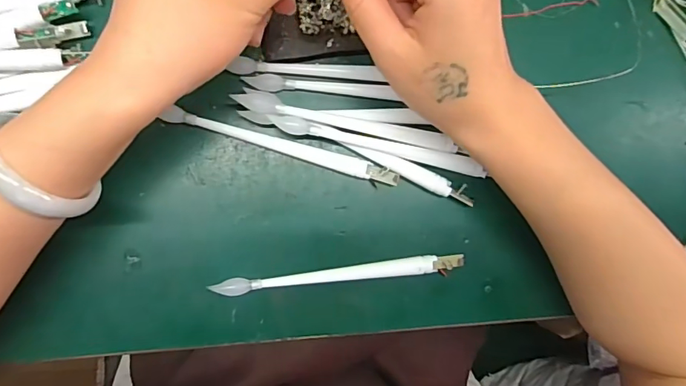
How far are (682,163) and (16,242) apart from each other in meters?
0.430

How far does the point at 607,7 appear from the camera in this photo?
32.5 cm

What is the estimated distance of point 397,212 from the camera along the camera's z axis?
1.019ft

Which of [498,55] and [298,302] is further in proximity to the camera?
[298,302]

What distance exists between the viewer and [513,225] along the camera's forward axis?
1.024 ft

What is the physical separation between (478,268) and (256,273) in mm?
147

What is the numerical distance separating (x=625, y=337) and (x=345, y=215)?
18.5cm

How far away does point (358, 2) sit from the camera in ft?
0.749

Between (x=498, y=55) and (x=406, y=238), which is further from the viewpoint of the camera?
(x=406, y=238)

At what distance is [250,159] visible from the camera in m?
0.301

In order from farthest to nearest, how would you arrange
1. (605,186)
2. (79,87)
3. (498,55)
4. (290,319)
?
(290,319) > (605,186) > (498,55) > (79,87)

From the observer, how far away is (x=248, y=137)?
0.299 m

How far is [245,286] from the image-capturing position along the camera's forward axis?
0.294 m

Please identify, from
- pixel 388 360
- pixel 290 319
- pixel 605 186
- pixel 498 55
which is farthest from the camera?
pixel 388 360

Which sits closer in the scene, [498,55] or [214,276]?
[498,55]

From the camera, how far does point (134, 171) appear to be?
292 mm

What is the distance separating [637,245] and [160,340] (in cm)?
29.6

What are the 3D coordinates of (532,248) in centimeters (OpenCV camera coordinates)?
(12.6, 3.7, 31.2)

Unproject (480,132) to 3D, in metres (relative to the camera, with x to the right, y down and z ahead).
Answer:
(0.073, -0.032, 0.249)

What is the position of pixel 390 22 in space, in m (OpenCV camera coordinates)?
(0.023, -0.082, 0.227)

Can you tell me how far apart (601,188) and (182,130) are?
0.252m

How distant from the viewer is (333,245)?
30.8 cm

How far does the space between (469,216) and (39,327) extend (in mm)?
275
